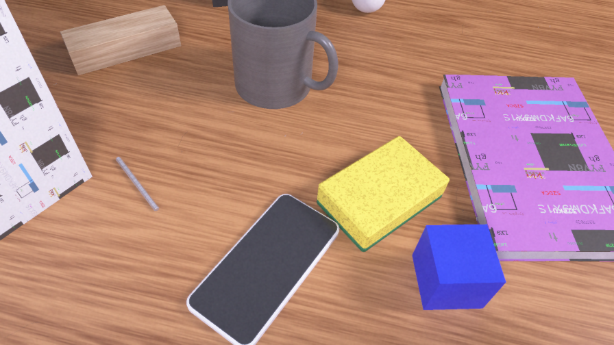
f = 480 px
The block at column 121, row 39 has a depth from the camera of 55.6 centimeters.
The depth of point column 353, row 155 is 50.9 centimeters.
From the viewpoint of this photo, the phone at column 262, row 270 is 41.3 centimeters away.
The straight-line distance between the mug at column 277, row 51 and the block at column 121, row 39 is 20.3 centimeters.
